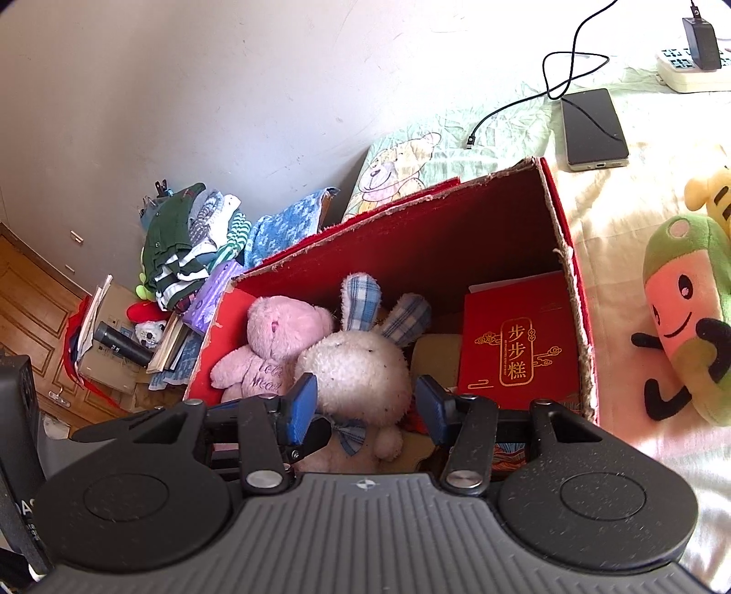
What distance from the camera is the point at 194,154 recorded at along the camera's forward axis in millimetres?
732

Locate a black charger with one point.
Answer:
(698, 35)

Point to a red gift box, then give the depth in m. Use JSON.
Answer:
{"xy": [521, 338], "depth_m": 0.200}

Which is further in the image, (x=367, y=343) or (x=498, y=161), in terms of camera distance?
(x=498, y=161)

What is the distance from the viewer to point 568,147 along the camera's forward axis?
30.4cm

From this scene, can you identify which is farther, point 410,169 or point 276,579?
point 410,169

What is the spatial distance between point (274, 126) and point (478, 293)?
0.61 m

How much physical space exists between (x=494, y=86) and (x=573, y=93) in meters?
0.18

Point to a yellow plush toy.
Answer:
[713,187]

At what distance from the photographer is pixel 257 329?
25.3 centimetres

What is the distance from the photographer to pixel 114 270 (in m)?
1.39

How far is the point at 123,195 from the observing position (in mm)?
903

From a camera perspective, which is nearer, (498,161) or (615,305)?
(615,305)

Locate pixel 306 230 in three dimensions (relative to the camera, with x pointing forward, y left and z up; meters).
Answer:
(0.609, 0.112, 0.124)

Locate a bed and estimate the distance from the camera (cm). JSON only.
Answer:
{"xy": [630, 220], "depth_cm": 22.9}

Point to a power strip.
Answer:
[689,72]

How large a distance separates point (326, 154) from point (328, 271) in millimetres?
509

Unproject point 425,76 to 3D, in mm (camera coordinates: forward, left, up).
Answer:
(500, -100, 388)

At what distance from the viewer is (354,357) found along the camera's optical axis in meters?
0.22

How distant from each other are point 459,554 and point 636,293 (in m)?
0.25

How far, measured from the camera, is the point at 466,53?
443mm

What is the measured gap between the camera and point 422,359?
0.835ft

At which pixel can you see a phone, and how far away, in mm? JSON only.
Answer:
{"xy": [593, 128], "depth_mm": 293}
